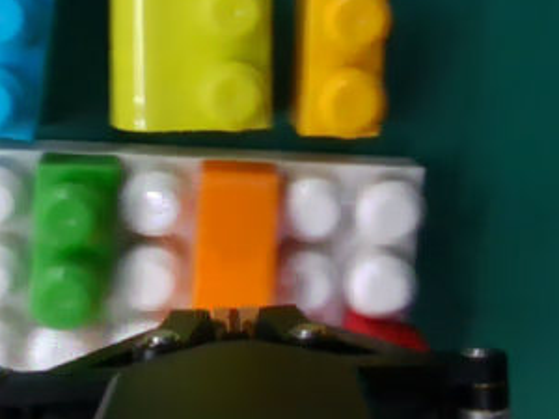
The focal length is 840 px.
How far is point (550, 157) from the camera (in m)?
0.39
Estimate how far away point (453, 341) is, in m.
0.40
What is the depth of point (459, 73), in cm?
38.1
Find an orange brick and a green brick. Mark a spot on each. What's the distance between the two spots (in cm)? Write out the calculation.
Orange brick: pixel (237, 231), depth ≈ 32.9 cm
Green brick: pixel (73, 241), depth ≈ 31.5 cm
Offset across the image ≈ 6.1 cm
Depth offset = 32.9 − 31.5 = 1.4 cm
Straight-line distance = √(offset across the image² + depth offset²) = √(6.1² + 1.4²) = 6.3 cm
